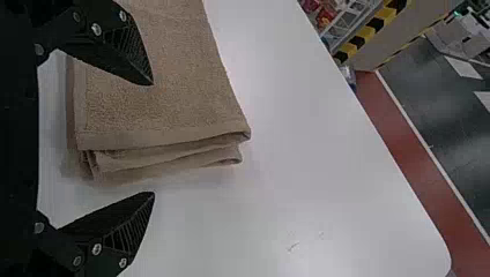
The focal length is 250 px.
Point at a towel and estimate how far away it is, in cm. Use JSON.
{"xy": [164, 128], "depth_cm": 25.6}
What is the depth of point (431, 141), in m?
2.816
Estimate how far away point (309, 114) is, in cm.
42.0
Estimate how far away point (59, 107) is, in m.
0.232
